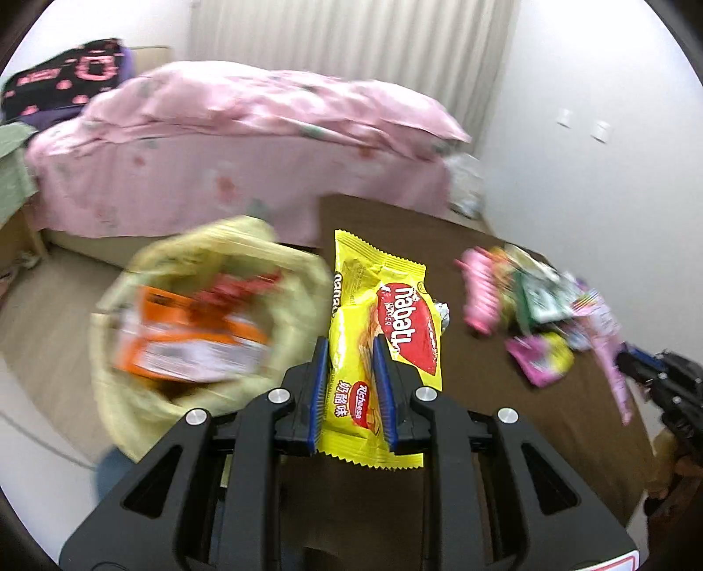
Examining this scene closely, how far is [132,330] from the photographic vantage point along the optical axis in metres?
0.182

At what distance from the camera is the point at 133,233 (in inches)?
25.81

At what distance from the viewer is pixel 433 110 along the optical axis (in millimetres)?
403

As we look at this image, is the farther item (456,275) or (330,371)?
(456,275)

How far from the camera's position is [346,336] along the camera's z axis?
0.393ft

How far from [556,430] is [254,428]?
291mm

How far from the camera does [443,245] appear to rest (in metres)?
0.394

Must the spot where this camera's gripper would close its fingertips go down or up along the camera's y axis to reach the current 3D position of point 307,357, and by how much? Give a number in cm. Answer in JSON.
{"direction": "down", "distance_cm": 3.3}

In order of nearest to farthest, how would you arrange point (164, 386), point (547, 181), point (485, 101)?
point (164, 386)
point (547, 181)
point (485, 101)

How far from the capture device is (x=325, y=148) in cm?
47.7

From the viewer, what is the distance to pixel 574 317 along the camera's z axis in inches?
10.76

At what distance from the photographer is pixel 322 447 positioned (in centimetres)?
9.2

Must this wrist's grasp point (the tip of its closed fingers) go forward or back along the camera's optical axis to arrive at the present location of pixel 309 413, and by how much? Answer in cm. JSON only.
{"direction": "back", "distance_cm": 5.6}

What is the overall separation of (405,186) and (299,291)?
1.147 ft

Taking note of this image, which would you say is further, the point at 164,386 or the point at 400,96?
the point at 400,96

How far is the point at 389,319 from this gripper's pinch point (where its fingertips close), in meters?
0.026

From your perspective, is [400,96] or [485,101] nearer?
[400,96]

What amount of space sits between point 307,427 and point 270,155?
538mm

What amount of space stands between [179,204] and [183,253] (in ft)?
1.448

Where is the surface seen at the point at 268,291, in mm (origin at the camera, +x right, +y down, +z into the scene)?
(-78, 10, 257)

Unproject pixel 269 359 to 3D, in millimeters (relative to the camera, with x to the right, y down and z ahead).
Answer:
(-64, 64, 206)

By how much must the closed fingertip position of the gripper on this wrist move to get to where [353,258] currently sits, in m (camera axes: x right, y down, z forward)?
(0.003, -0.048, 0.020)

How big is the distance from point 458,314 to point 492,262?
0.370ft

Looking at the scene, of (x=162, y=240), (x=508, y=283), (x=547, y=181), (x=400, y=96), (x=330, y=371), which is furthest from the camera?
(x=547, y=181)

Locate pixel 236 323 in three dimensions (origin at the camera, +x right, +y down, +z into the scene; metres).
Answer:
(-0.111, 0.043, 0.251)

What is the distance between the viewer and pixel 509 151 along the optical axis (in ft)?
4.627

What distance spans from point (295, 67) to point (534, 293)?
2361mm
